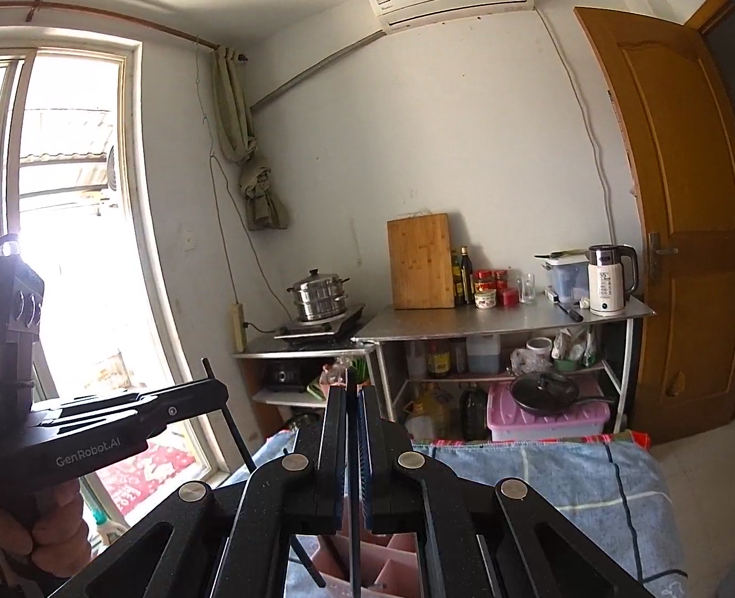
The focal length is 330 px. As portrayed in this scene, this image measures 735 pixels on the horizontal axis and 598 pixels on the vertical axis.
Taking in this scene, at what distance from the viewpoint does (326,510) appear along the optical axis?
0.209 ft

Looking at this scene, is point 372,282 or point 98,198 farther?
point 98,198

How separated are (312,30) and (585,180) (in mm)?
1694

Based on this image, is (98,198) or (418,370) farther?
(98,198)

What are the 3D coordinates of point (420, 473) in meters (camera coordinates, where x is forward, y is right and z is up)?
(0.072, 0.014, -0.042)

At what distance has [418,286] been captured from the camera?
1.566 m

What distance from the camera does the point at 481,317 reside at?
1273mm

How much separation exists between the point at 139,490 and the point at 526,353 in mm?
2197

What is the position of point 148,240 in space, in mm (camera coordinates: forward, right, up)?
(1179, -932, 262)

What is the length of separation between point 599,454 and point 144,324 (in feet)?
5.431

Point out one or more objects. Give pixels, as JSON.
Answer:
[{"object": "window", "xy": [29, 221]}]

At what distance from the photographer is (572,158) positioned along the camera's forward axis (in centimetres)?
122.0

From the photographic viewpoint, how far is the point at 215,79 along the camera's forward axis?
139.2 cm

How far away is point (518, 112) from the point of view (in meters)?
1.261

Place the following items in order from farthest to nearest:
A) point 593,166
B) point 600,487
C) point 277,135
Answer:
1. point 277,135
2. point 593,166
3. point 600,487

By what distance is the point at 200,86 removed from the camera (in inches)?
52.28

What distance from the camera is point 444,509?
0.193 feet

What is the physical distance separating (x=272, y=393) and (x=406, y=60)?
185.1 cm
